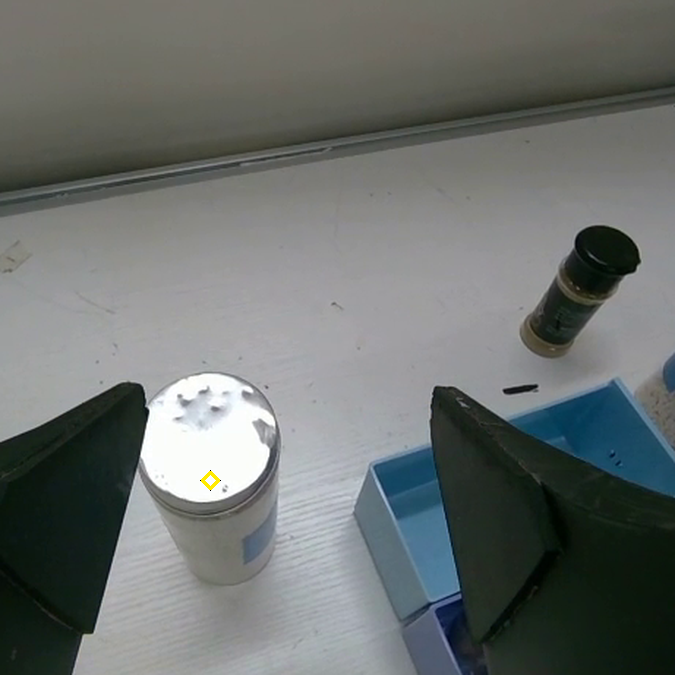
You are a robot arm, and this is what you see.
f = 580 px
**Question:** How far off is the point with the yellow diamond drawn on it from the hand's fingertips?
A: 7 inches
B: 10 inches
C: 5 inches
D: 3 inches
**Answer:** D

